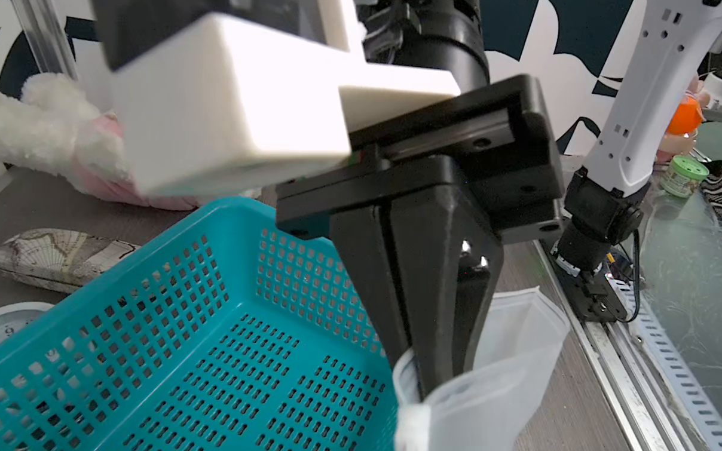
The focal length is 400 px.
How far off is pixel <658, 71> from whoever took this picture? 0.351 m
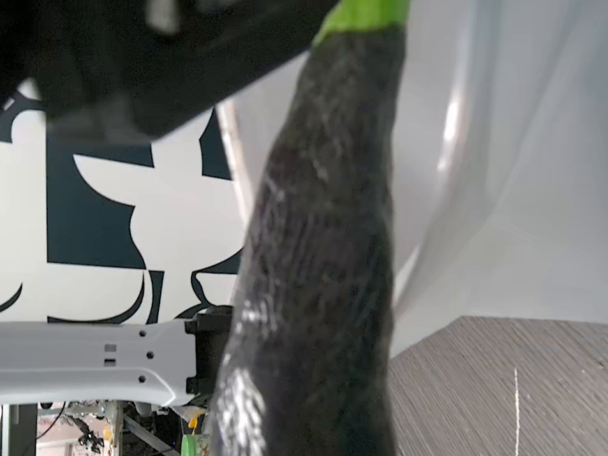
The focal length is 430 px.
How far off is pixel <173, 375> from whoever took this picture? 0.354 m
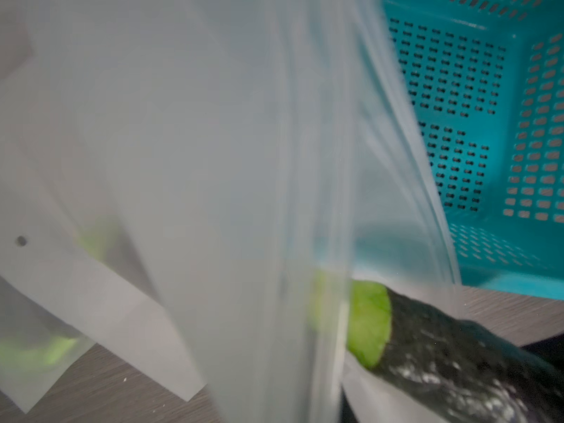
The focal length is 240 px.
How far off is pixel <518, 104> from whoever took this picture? 0.219 m
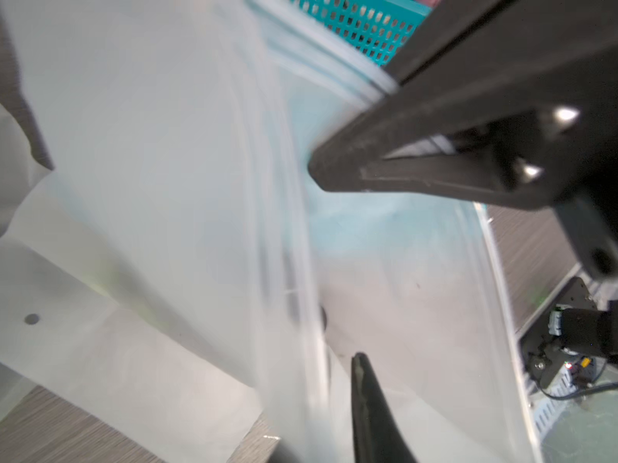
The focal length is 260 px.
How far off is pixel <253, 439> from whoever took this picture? 0.268 m
